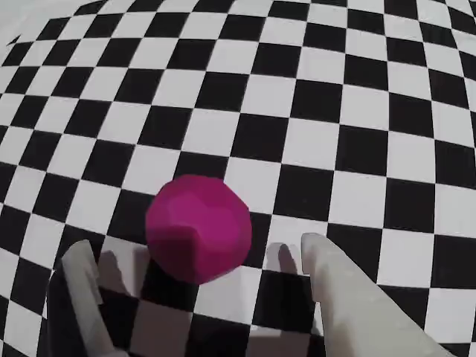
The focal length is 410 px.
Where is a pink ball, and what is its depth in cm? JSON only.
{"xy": [197, 219], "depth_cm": 11.2}
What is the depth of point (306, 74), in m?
0.17
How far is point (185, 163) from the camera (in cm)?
15.6
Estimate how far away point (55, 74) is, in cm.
18.3
